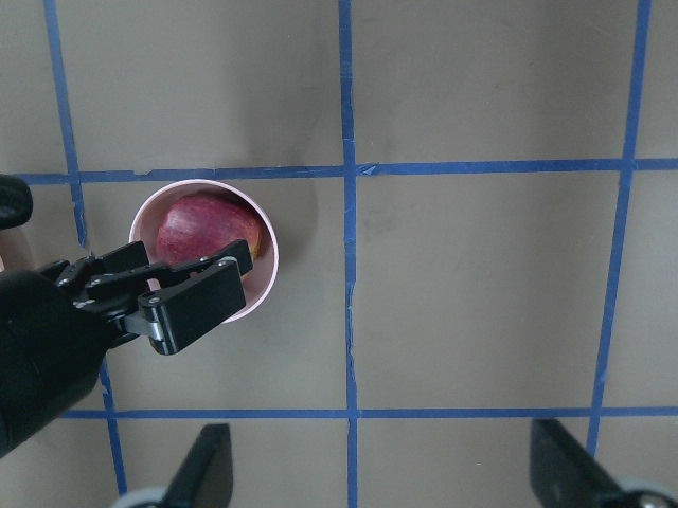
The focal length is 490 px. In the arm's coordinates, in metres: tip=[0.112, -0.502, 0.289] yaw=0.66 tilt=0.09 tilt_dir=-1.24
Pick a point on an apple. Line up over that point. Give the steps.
Apple: at (203, 221)
Spot straight below the gripper: (365, 260)
Offset right in the picture ≈ -0.125 m
Offset up in the picture ≈ 0.045 m
Picture right, in the arm's axes = (cos(yaw), sin(yaw)) = (cos(0.66), sin(0.66)) = (0.790, 0.613)
Picture up, in the arm's axes = (-sin(yaw), cos(yaw)) = (-0.613, 0.790)
Move = offset right × picture right + offset up × picture up = -0.125 × (0.790, 0.613) + 0.045 × (-0.613, 0.790) = (-0.126, -0.041) m
Target = tip + move = (0.112, -0.502) + (-0.126, -0.041) = (-0.014, -0.543) m
Distance to move = √((-0.126)² + (-0.041)²) = 0.133 m
Lined up before moving (within 0.02 m)? 0.133 ≥ 0.02, so no
